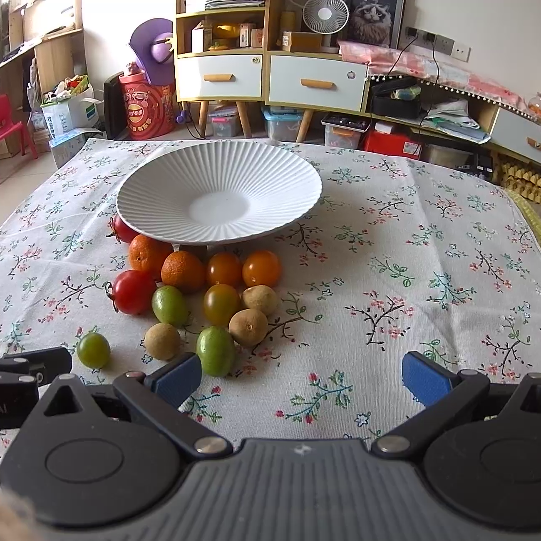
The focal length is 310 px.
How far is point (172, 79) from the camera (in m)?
1.073
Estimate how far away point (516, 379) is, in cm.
20.0
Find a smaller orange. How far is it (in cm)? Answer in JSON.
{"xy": [182, 271], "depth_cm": 23.0}
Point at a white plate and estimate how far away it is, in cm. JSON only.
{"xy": [217, 192], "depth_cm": 33.9}
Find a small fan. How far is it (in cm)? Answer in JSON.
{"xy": [325, 17], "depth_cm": 86.9}
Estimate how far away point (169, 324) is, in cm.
20.8
